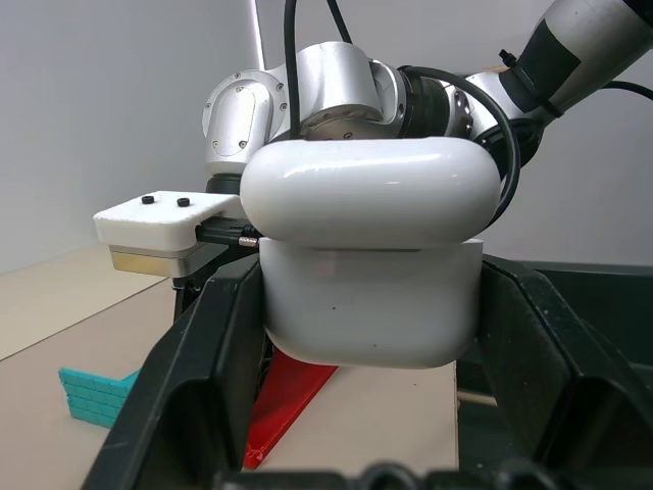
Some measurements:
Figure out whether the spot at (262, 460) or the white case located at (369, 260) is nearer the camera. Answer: the white case located at (369, 260)
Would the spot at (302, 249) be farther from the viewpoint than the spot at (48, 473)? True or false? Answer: false
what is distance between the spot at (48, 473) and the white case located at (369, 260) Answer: roughly 0.222 m
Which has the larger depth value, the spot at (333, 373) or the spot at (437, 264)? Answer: the spot at (333, 373)
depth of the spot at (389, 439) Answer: roughly 0.201 m
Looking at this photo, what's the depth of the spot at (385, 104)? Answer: roughly 0.255 m
